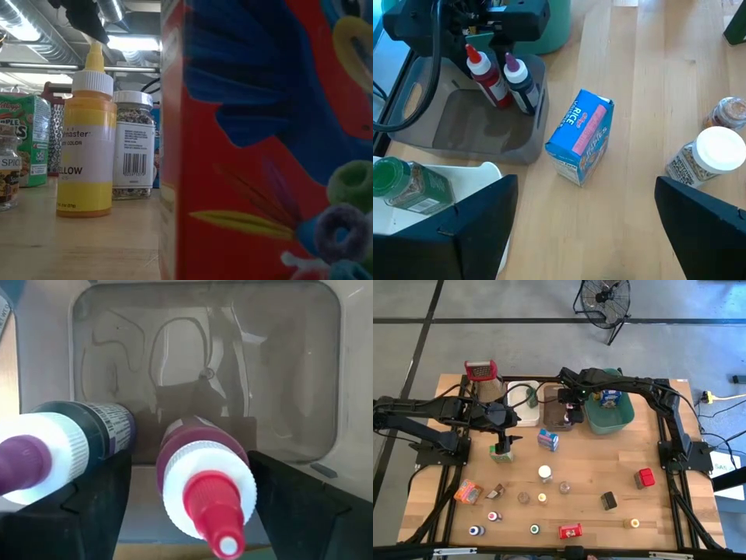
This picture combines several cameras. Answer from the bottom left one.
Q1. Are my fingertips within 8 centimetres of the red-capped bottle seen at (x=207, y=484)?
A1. yes

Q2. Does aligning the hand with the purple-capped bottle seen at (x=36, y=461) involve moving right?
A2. no

